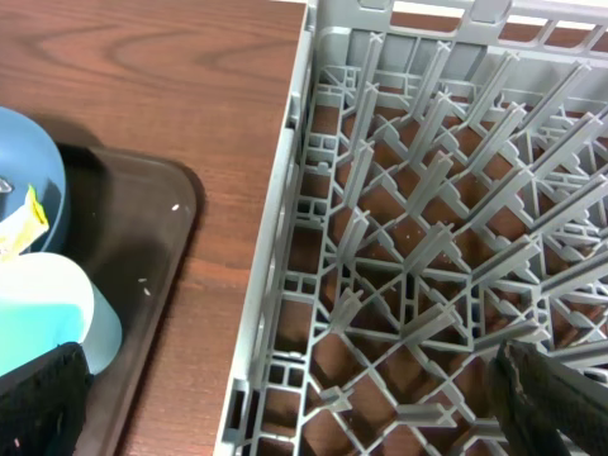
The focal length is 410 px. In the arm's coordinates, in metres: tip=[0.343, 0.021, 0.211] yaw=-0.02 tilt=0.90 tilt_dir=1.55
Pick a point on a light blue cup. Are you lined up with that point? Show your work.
Light blue cup: pixel (37, 308)
Going straight down, the gripper lands at: (283, 417)
Offset right in the image ≈ -0.162 m
Offset up in the image ≈ 0.061 m
Image right, in the arm's axes = (cos(yaw), sin(yaw)) = (cos(-0.02), sin(-0.02)) = (1.000, -0.020)
Image up, in the arm's axes = (-sin(yaw), cos(yaw)) = (0.020, 1.000)
Move = offset right · image right + offset up · image up = -0.162 · (1.000, -0.020) + 0.061 · (0.020, 1.000) = (-0.161, 0.064) m
Goal = tip + move = (0.343, 0.021) + (-0.161, 0.064) = (0.182, 0.085) m
Distance to move = √((-0.161)² + 0.064²) = 0.173 m
Lined up (within 0.02 m)? 0.173 ≥ 0.02, so no
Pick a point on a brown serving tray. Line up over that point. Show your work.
Brown serving tray: pixel (132, 191)
Going straight down, the gripper lands at: (283, 417)
Offset right in the image ≈ -0.135 m
Offset up in the image ≈ 0.180 m
Image right, in the arm's axes = (cos(yaw), sin(yaw)) = (cos(-0.02), sin(-0.02)) = (1.000, -0.020)
Image up, in the arm's axes = (-sin(yaw), cos(yaw)) = (0.020, 1.000)
Move = offset right · image right + offset up · image up = -0.135 · (1.000, -0.020) + 0.180 · (0.020, 1.000) = (-0.131, 0.183) m
Goal = tip + move = (0.343, 0.021) + (-0.131, 0.183) = (0.212, 0.204) m
Distance to move = √((-0.131)² + 0.183²) = 0.225 m
Lined up before moving (within 0.02 m)? 0.225 ≥ 0.02, so no
